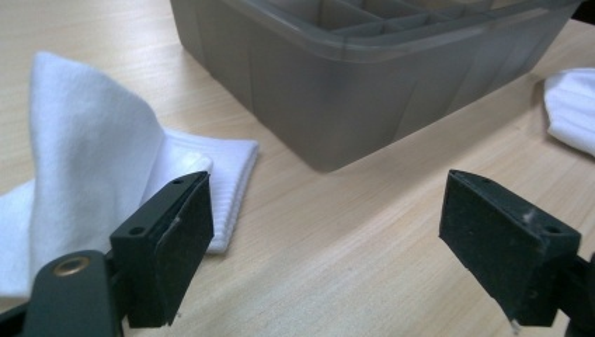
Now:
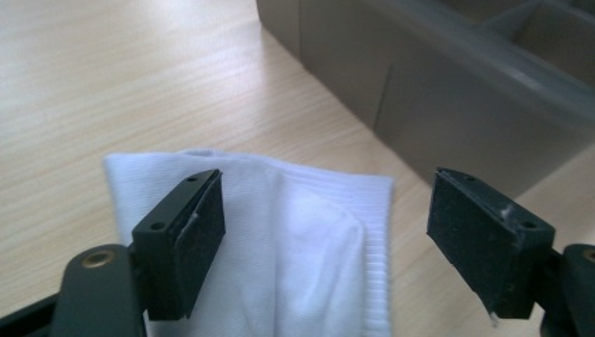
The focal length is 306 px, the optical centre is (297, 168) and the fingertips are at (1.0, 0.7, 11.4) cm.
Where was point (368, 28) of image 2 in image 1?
[231, 23]
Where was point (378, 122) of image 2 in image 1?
[254, 106]
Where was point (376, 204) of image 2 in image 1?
[237, 157]
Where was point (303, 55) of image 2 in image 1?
[208, 63]
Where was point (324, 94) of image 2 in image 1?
[222, 92]
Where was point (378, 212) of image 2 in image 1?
[237, 163]
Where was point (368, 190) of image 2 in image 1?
[234, 150]
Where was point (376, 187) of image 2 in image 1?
[241, 146]
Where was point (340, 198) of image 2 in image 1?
[208, 155]
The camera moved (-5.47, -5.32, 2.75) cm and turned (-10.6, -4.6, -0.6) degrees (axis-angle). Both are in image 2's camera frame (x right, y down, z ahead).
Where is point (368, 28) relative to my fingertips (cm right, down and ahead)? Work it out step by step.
In image 1: (231, 23)
Lens distortion: small
Corrected for the turn = (231, 23) rotated by (10.6, 4.6, 0.6) degrees = (252, -52)
Disparity in x = 252 − 368 = -116 px
Pixels from centre = 252 − 297 = -45 px
Depth = (focal length × move right − pixels from centre × move ahead) ÷ disparity = (306 × (-5.47) − (-45) × 2.75) ÷ (-116) = (-1673.82 − (-123.75)) ÷ (-116) = -1550.07 ÷ (-116) = 13.4 cm
Right of the camera = (x − centre x) × depth ÷ focal length = (368 − 297) × 13.4 ÷ 306 = 3.1 cm
Down from the camera = (y − centre y) × depth ÷ focal length = (28 − 168) × 13.4 ÷ 306 = -6.1 cm
Offset = (right, down, depth) − fingertips = (3.1, -6.1, 13.4) − (1.0, 0.7, 11.4) = (2.1, -6.8, 2.0) cm
Between the fingers? no
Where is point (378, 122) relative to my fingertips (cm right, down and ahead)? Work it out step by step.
In image 1: (254, 106)
Lens distortion: small
Corrected for the turn = (254, 106) rotated by (10.6, 4.6, 0.6) degrees = (278, 44)
Disparity in x = 278 − 378 = -100 px
Pixels from centre = 278 − 297 = -19 px
Depth = (focal length × move right − pixels from centre × move ahead) ÷ disparity = (306 × (-5.47) − (-19) × 2.75) ÷ (-100) = (-1673.82 − (-52.25)) ÷ (-100) = -1621.57 ÷ (-100) = 16.2 cm
Right of the camera = (x − centre x) × depth ÷ focal length = (378 − 297) × 16.2 ÷ 306 = 4.3 cm
Down from the camera = (y − centre y) × depth ÷ focal length = (122 − 168) × 16.2 ÷ 306 = -2.4 cm
Offset = (right, down, depth) − fingertips = (4.3, -2.4, 16.2) − (1.0, 0.7, 11.4) = (3.3, -3.1, 4.8) cm
Between the fingers? no
